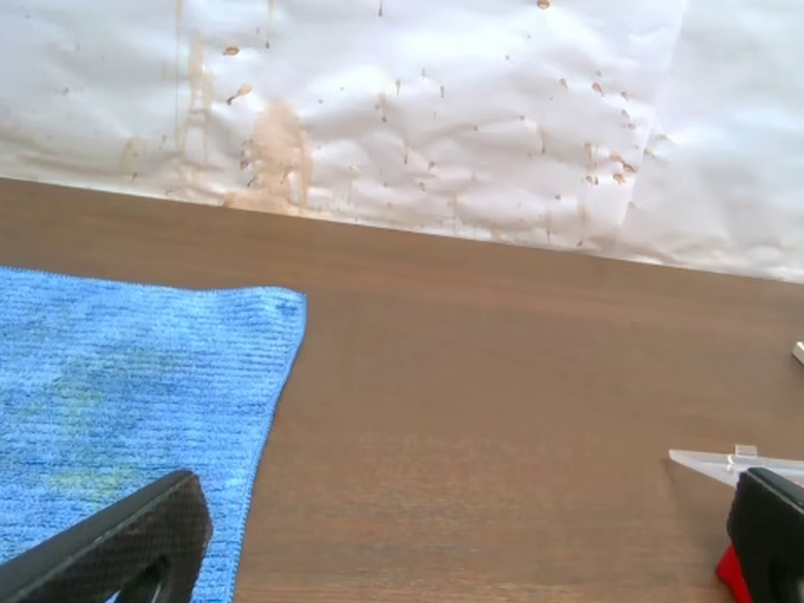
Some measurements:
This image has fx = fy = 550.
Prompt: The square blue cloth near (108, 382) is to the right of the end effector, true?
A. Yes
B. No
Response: B.

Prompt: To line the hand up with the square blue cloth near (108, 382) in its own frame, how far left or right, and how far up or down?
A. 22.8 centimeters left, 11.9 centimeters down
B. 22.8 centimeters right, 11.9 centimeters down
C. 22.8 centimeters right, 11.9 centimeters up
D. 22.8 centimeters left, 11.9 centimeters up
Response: A.

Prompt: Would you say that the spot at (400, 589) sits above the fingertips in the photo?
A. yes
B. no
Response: B.

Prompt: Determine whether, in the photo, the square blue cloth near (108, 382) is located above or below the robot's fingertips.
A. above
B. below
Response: A.

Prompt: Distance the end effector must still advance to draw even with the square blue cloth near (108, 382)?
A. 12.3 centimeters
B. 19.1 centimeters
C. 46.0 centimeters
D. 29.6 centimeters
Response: B.

